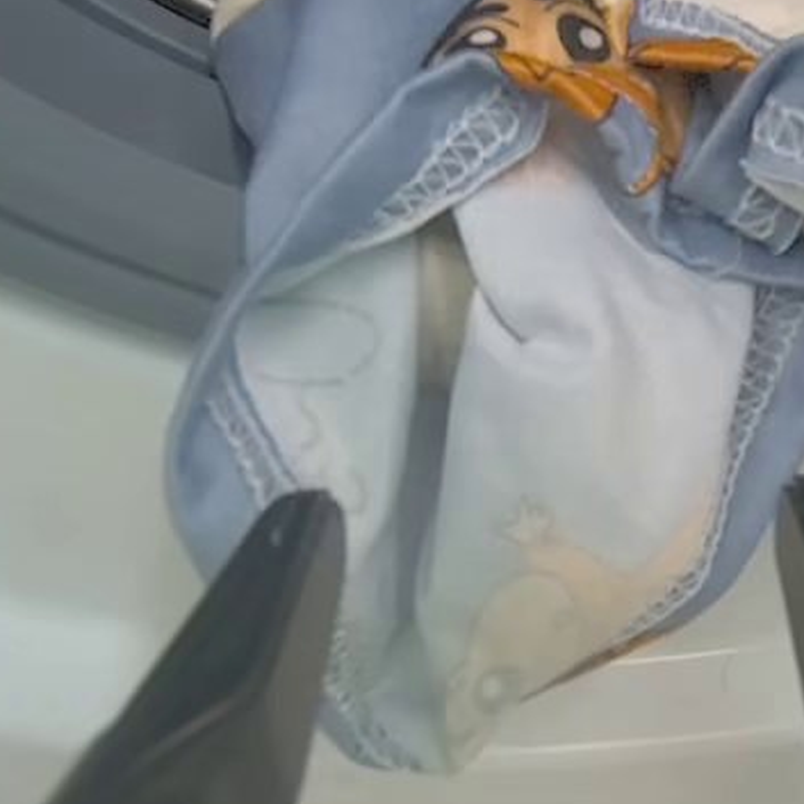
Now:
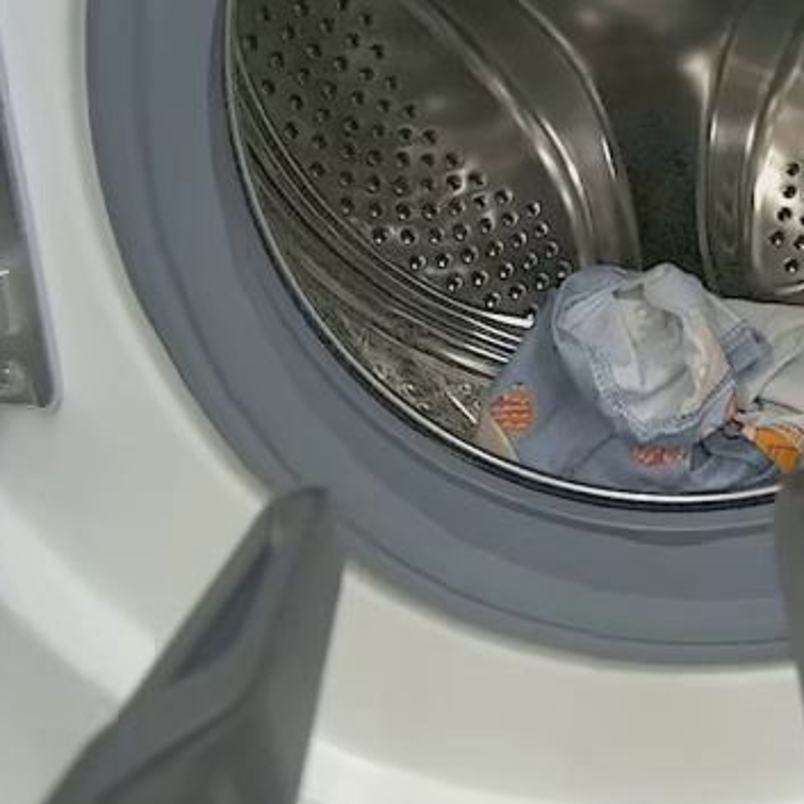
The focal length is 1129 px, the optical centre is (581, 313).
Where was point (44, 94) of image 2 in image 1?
out of view
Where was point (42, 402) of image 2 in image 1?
out of view
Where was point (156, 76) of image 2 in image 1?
out of view
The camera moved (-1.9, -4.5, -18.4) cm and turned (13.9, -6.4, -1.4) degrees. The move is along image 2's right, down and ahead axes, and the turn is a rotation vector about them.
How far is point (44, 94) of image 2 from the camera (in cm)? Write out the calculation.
Match in image 1: out of view, so can't triangulate
Depth ≈ 27.1 cm
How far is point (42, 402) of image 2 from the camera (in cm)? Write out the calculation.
Match in image 1: out of view, so can't triangulate
Depth ≈ 30.6 cm
